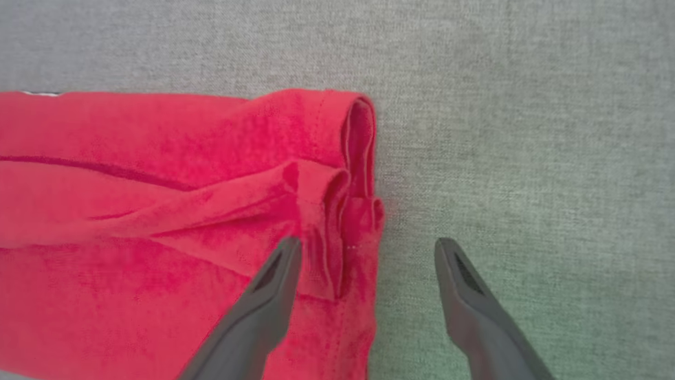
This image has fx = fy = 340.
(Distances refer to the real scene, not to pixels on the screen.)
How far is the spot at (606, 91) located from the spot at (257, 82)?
They're about 13.8cm apart.
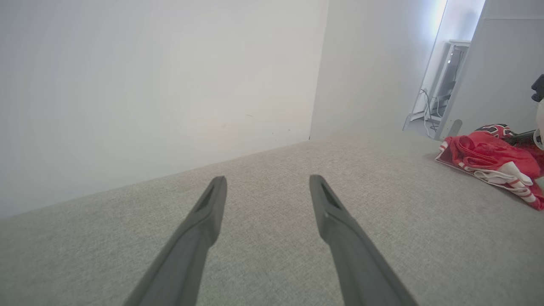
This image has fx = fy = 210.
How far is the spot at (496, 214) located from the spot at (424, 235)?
They're about 12.9cm apart.
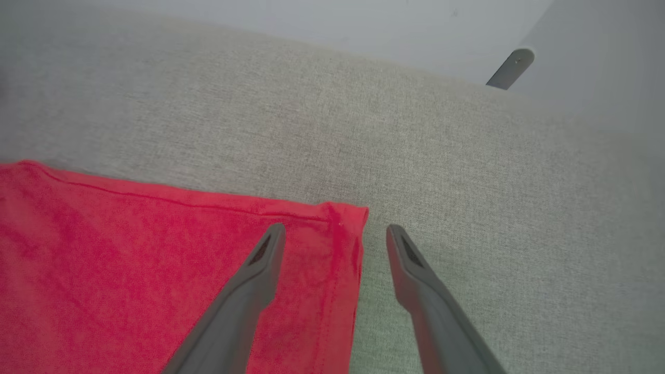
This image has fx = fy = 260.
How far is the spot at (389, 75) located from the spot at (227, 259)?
They're about 19.1cm apart.
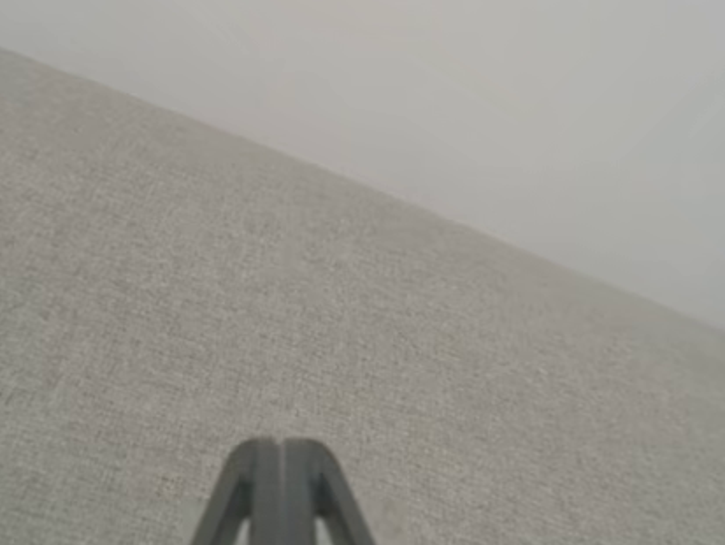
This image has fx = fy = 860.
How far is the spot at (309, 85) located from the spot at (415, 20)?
They're about 9.2cm apart.
